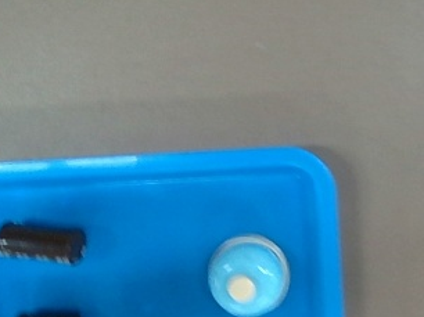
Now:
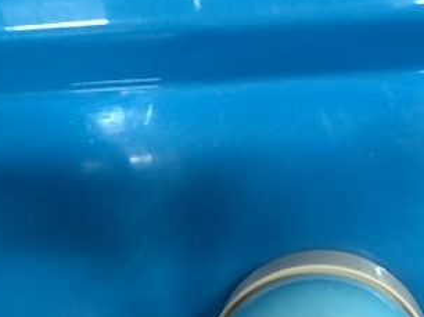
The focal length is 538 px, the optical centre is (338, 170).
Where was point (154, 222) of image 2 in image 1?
[192, 223]
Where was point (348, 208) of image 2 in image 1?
[258, 218]
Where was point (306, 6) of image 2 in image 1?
[238, 162]
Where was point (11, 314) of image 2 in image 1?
[142, 255]
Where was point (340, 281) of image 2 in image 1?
[252, 242]
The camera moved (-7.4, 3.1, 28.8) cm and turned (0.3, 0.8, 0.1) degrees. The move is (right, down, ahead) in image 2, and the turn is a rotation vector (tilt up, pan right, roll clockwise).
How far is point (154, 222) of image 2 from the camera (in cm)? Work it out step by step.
Match in image 1: (192, 223)
Lens distortion: small
Corrected for the turn = (192, 223) rotated by (-0.3, -0.8, -0.1) degrees = (184, 226)
Parallax in x = 184 - 154 = 30 px
Pixels from centre = 184 - 338 = -154 px
Depth = (focal length * move right - pixels from centre * move ahead) / parallax = (538 * (-7.4) - (-154) * 28.8) / 30 = (-3981.2 - (-4435.2)) / 30 = 454 / 30 = 15.1 cm
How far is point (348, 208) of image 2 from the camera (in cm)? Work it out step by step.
Match in image 1: (258, 218)
Lens distortion: small
Corrected for the turn = (258, 218) rotated by (-0.3, -0.8, -0.1) degrees = (250, 221)
Parallax in x = 250 - 348 = -98 px
Pixels from centre = 250 - 338 = -88 px
Depth = (focal length * move right - pixels from centre * move ahead) / parallax = (538 * (-7.4) - (-88) * 28.8) / (-98) = (-3981.2 - (-2534.4)) / (-98) = -1446.8 / (-98) = 14.8 cm
